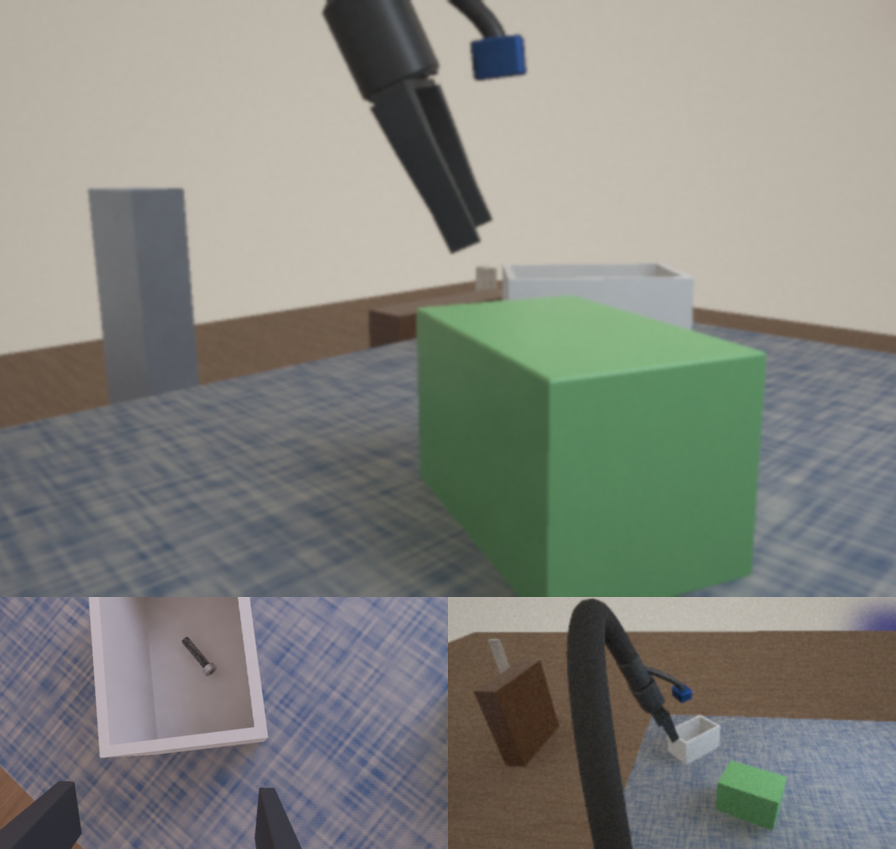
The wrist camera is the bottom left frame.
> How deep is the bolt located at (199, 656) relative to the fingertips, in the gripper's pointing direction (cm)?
10.9 cm.
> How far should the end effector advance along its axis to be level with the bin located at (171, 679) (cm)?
11.3 cm.
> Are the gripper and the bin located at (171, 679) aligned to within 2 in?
Yes.
